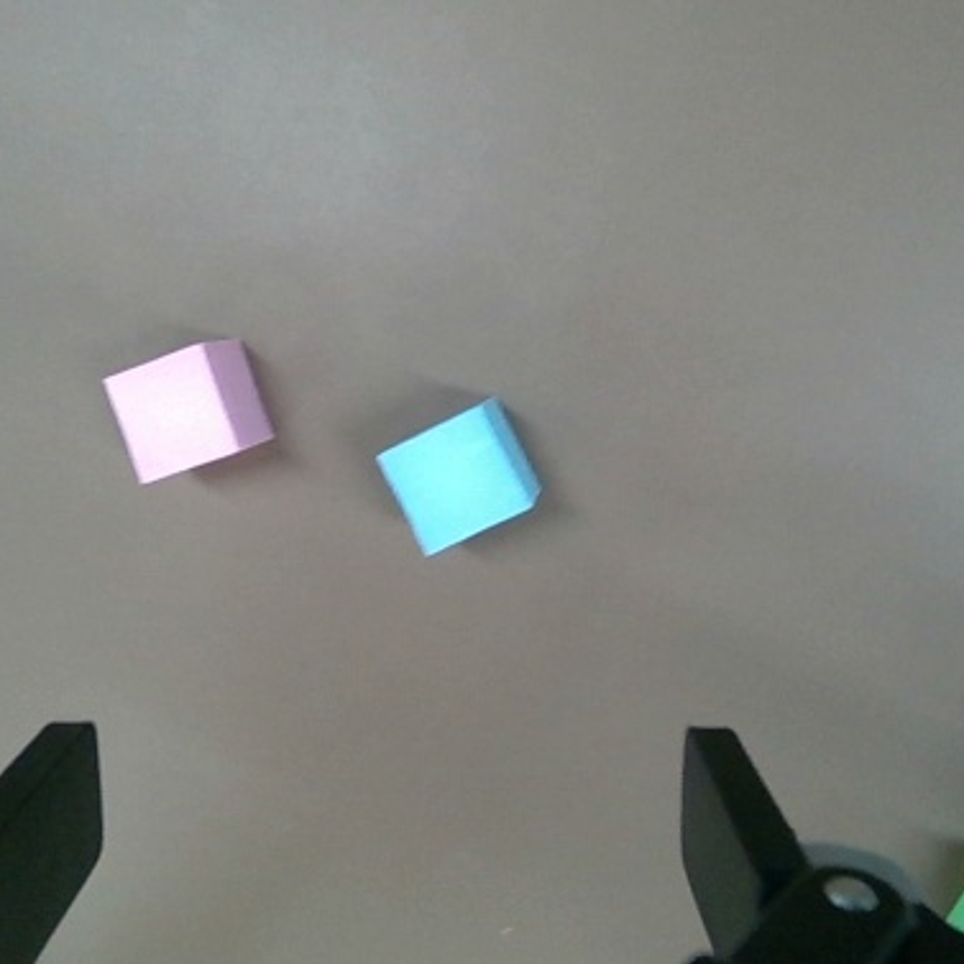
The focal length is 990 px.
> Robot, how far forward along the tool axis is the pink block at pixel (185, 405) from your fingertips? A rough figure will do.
0.38 metres
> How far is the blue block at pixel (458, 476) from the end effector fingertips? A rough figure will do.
0.35 metres
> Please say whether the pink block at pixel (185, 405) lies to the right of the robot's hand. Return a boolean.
false
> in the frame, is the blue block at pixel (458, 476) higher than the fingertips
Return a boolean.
true
